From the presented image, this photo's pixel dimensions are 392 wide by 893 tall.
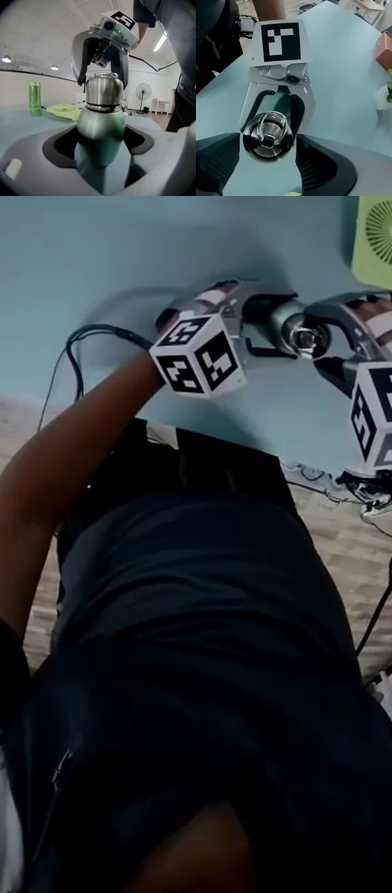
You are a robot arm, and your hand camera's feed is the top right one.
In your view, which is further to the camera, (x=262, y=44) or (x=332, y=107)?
(x=332, y=107)

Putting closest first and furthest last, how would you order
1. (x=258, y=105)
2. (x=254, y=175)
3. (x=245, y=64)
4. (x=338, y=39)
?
(x=258, y=105) → (x=254, y=175) → (x=245, y=64) → (x=338, y=39)

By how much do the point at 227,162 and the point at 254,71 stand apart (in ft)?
0.410

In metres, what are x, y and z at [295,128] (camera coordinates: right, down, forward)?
(0.004, 0.051, 0.171)

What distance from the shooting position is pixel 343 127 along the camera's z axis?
0.268m

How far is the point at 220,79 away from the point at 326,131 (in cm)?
31.8

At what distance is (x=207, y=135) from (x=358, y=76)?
496 mm

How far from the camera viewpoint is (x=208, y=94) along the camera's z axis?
20.5 centimetres

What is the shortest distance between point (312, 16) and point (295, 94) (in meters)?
0.488

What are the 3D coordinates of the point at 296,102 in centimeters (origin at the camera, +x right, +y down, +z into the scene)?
(0.4, 0.7, 17.7)

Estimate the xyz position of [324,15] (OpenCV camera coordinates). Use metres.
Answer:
(0.194, -0.448, 0.455)

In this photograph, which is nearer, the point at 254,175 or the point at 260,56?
the point at 260,56

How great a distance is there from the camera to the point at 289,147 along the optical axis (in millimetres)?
111

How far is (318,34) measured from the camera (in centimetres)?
37.3

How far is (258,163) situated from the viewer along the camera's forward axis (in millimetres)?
195

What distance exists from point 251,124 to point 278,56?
92 millimetres

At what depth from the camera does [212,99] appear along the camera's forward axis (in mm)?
204

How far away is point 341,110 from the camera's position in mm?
283

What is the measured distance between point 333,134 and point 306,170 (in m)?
0.208

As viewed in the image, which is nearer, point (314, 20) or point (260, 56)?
point (260, 56)

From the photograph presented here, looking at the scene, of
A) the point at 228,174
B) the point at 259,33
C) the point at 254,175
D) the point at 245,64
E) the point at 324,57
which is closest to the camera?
the point at 228,174

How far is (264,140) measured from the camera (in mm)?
99

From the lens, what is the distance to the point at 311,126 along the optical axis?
250 millimetres
